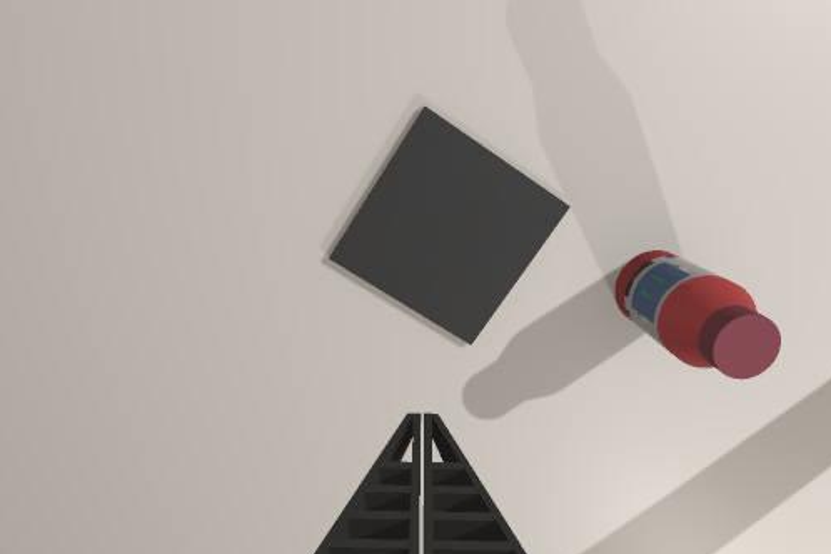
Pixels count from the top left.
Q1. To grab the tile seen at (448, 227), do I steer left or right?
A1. right

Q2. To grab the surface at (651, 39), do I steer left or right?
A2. right

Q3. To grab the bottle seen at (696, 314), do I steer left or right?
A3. right

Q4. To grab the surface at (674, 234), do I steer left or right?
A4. right

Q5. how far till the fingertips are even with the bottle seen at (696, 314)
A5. about 13.3 cm

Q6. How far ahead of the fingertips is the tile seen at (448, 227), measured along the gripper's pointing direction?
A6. about 20.2 cm

